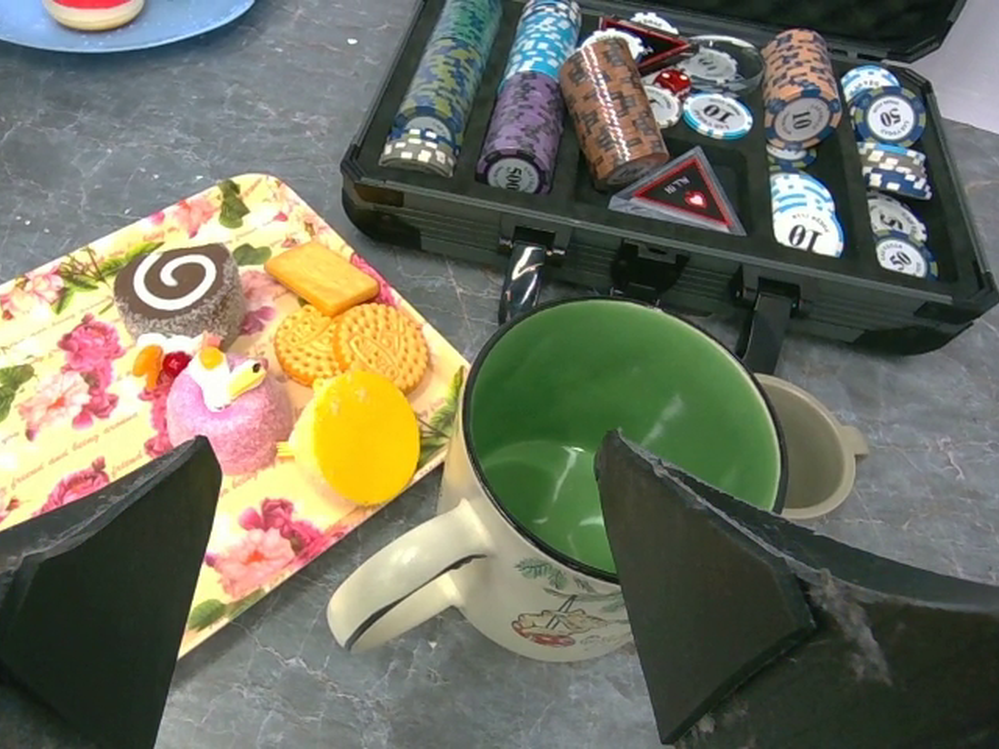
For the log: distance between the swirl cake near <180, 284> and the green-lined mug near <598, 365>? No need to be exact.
19 cm
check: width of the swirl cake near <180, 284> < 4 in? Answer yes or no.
yes
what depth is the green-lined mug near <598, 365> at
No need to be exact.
It's 26 cm away.
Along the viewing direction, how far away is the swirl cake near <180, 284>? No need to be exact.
Close to 32 cm.
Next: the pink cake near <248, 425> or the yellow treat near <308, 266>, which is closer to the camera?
The closer one is the pink cake.
